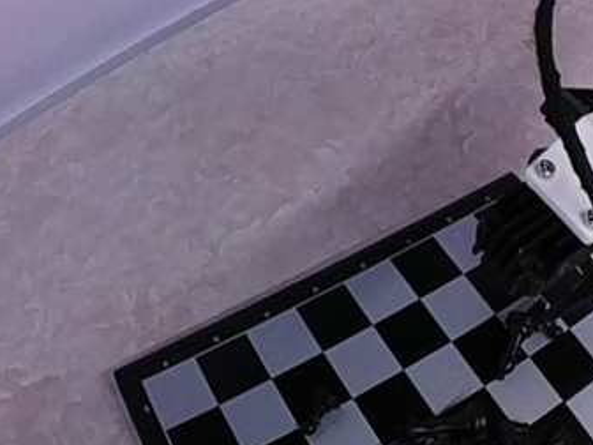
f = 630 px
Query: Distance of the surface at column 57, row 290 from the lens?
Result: 38.7 cm
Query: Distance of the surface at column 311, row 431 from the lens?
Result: 30.5 cm
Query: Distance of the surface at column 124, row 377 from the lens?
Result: 33.4 cm
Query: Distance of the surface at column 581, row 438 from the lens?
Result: 29.1 cm
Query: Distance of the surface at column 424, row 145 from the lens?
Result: 43.9 cm
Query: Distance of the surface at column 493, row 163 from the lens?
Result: 42.7 cm
